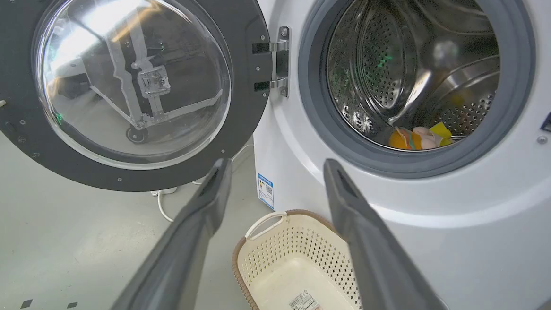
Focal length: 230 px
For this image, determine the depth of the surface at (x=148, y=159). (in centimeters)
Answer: 39.3 cm.
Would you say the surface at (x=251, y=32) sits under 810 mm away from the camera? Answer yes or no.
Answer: yes
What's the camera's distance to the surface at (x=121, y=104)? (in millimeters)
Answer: 349 mm or so.
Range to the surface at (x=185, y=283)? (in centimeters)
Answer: Approximately 6.2 cm.
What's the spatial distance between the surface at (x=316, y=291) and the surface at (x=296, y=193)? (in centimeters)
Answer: Best guess: 23.4 cm.
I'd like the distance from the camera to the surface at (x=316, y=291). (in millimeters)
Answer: About 551 mm from the camera.
